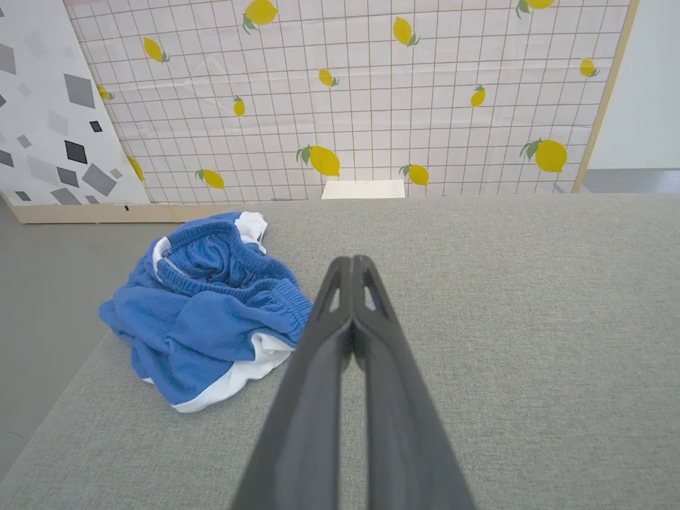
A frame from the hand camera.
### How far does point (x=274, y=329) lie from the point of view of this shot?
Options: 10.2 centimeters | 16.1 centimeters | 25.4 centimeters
25.4 centimeters

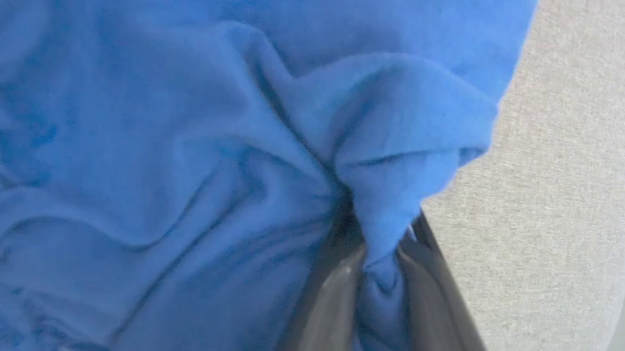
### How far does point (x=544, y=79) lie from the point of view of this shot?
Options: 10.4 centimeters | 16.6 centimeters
16.6 centimeters

